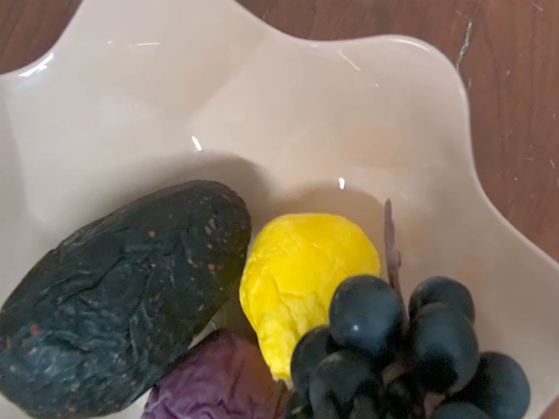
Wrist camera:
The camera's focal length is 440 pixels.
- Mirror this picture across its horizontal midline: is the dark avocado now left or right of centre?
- Left
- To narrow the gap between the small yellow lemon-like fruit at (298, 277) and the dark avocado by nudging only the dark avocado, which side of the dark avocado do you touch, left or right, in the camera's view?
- Left
